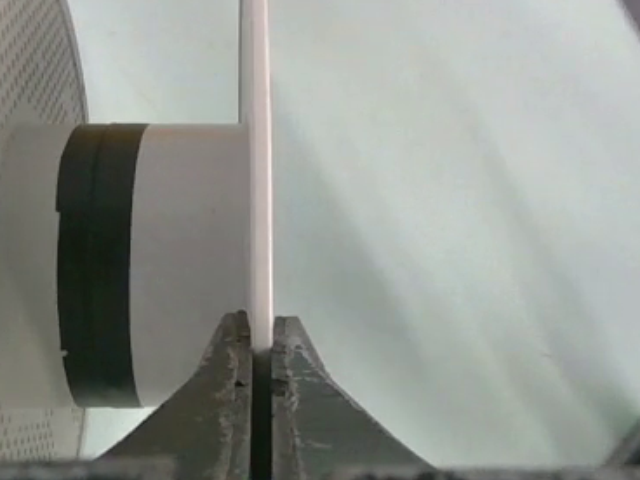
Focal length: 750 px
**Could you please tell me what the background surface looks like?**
A pale, whitish, smooth surface

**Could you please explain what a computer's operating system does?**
It manages the computer's hardware and lets other programs run and share its resources.

**The black-banded hub @ (98, 265): more than 300 millimetres from the lens or not? Write 1 for yes and 0 for no.**
0

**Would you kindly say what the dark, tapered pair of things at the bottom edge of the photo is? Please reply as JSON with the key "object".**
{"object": "gripper jaws"}

**How far off is point (470, 35) from whoever took this picture? Roughly is fine. Spell it out.**
five hundred forty-six millimetres

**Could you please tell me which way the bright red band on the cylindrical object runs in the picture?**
The band is actually black rather than bright red, and it runs roughly vertically in the picture.

